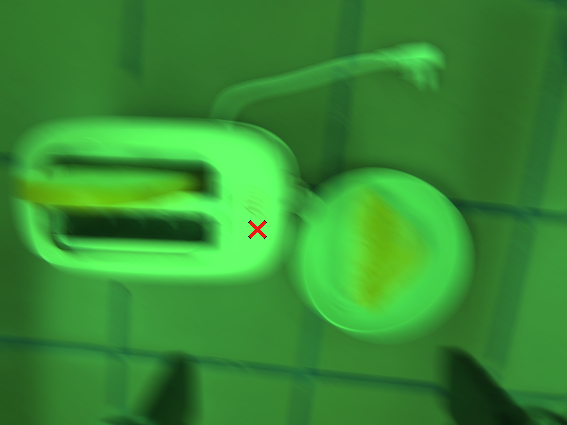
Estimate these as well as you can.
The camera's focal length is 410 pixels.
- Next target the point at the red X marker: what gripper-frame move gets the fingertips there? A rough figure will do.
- 0.04 metres to the left, 0.03 metres up and 0.18 metres forward.
